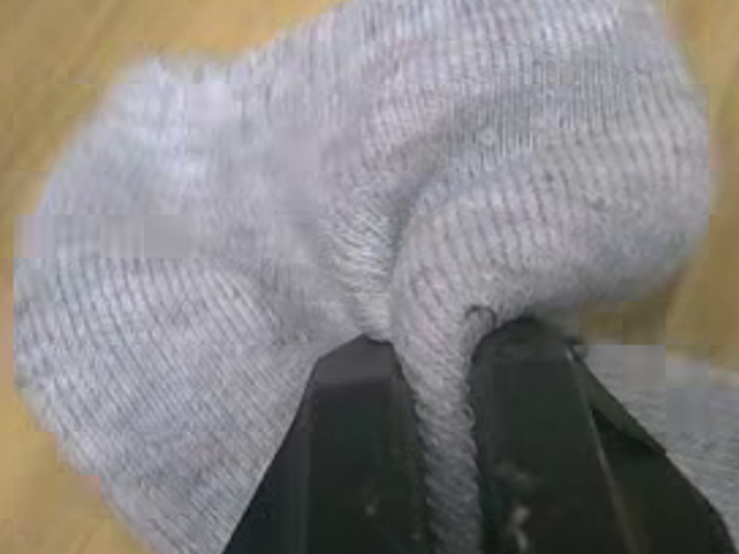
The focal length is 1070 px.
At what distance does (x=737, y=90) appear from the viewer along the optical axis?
0.146 m

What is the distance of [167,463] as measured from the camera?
0.361 ft

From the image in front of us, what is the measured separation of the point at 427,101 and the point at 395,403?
34 mm

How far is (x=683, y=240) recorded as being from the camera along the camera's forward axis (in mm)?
103

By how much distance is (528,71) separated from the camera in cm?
10.6

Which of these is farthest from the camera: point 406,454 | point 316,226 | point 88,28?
point 88,28

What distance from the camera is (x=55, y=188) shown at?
12.4 centimetres

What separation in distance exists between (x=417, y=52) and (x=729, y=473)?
5.2 cm

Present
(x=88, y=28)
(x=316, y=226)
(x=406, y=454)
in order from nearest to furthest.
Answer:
(x=406, y=454) < (x=316, y=226) < (x=88, y=28)

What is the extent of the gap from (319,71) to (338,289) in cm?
2.7

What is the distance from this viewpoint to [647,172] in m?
0.101

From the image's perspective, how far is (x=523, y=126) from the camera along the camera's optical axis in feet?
0.338

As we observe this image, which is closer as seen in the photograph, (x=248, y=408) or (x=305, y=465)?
(x=305, y=465)

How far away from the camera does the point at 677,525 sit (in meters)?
0.073

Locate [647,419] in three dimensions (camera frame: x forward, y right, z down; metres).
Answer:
(0.107, 0.028, 0.014)

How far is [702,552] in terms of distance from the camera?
0.071m

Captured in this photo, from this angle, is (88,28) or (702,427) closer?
(702,427)

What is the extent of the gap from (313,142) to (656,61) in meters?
0.036

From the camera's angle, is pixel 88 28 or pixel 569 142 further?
pixel 88 28

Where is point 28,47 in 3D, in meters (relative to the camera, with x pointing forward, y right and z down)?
(0.164, -0.052, -0.035)

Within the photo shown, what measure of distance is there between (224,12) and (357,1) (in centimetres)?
4.7

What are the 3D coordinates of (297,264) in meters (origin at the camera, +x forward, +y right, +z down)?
(0.109, -0.007, -0.001)
